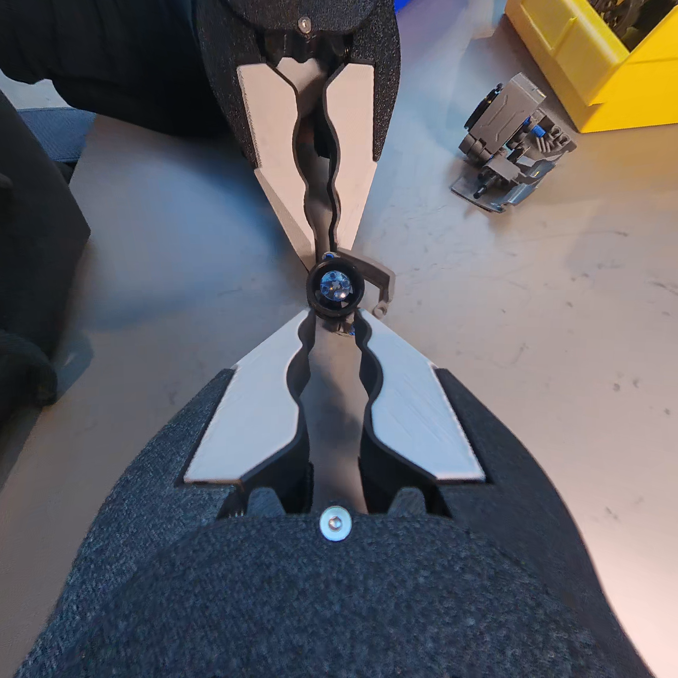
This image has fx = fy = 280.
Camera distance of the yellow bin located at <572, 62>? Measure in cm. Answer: 21.3 cm
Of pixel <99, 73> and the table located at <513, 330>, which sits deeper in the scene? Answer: Pixel <99, 73>
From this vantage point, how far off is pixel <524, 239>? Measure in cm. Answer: 19.9 cm
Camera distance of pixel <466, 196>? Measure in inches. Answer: 8.3 in
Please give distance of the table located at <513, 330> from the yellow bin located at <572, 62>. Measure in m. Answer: 0.215 m
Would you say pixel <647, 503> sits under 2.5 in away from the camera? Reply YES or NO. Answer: NO
